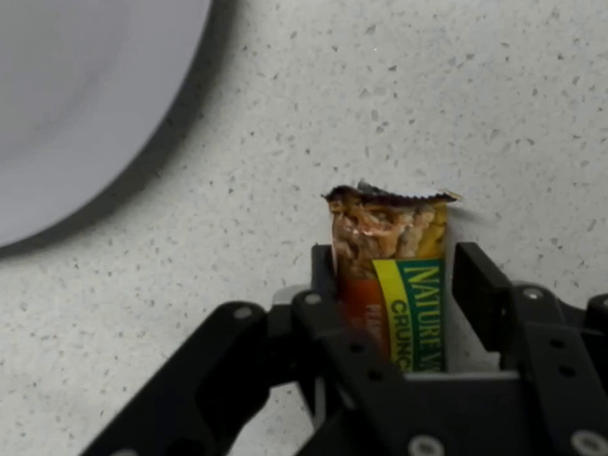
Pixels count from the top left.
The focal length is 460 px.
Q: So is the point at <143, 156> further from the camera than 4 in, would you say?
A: Yes
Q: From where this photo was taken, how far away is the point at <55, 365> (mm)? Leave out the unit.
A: 214
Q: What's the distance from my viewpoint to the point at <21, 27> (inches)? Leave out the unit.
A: 7.2
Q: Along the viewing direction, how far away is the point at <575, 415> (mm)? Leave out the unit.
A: 74
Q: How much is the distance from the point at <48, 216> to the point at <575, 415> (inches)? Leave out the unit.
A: 7.4
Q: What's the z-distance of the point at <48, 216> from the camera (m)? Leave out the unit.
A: 0.186
